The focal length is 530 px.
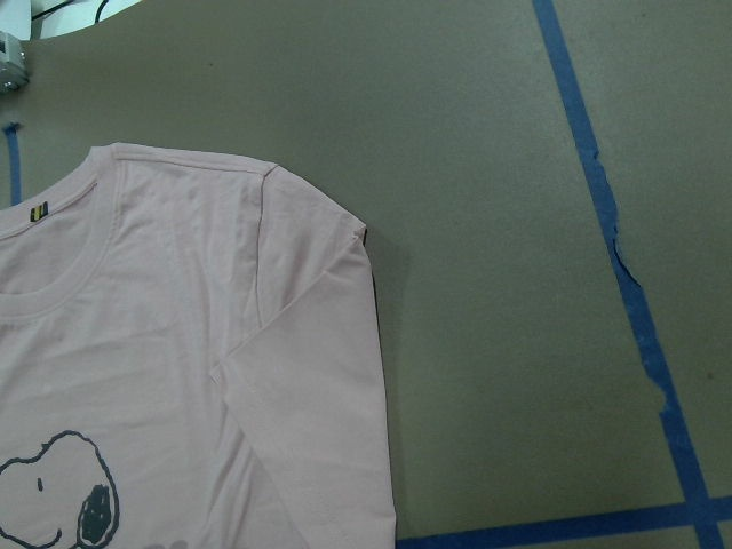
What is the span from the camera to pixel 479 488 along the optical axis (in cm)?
26.9

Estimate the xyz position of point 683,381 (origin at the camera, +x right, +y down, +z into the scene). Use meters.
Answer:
(0.149, 0.051, 0.249)

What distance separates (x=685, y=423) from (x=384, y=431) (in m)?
0.15

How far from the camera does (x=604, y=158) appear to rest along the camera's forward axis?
276mm

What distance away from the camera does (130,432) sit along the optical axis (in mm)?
341

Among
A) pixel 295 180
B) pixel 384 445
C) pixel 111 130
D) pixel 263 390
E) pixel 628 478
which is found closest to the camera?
pixel 628 478

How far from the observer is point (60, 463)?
354 mm

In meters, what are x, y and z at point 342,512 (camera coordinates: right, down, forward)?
(-0.013, 0.127, 0.279)

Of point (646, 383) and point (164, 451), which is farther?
point (164, 451)

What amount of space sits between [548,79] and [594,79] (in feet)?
0.08

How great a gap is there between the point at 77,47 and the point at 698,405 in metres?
0.48

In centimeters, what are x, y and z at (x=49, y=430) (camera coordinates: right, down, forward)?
(-21.8, 10.8, 36.2)

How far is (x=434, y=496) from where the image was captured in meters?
0.28

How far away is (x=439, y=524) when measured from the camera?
0.27 meters

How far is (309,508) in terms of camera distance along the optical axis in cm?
28.4

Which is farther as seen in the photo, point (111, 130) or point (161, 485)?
point (111, 130)

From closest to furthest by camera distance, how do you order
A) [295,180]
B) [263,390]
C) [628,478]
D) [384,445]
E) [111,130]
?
[628,478], [384,445], [263,390], [295,180], [111,130]

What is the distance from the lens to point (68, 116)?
1.330 ft

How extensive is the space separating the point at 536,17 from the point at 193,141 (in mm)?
232

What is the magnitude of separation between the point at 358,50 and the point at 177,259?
7.04 inches

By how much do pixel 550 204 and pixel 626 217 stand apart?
3.7cm

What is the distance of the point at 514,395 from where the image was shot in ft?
0.89

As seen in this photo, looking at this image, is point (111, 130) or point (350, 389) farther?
point (111, 130)
